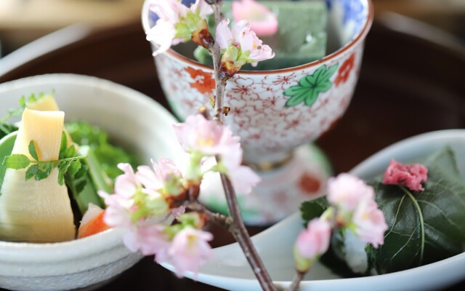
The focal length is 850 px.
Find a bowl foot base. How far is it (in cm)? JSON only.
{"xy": [276, 188], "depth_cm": 34.8}
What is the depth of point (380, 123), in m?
0.382
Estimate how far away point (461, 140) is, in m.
0.325
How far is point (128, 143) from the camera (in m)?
0.336
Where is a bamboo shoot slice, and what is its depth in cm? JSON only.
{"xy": [44, 104], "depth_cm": 29.7}
